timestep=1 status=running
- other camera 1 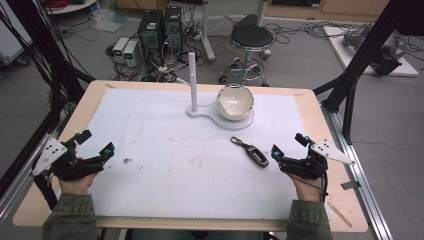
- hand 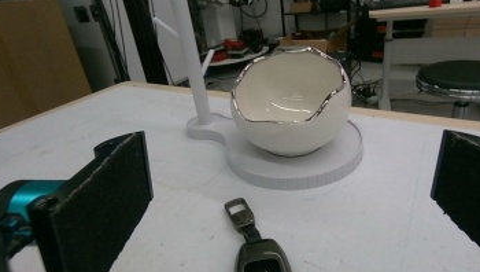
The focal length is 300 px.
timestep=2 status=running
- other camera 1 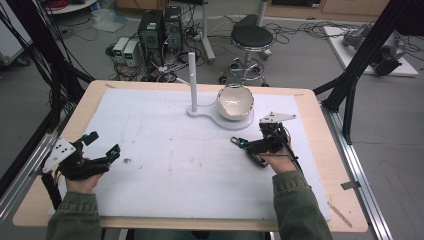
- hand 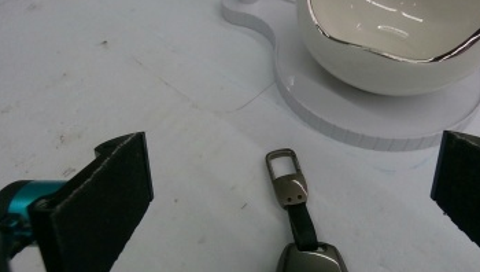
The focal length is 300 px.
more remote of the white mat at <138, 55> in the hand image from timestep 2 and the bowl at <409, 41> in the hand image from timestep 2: the white mat
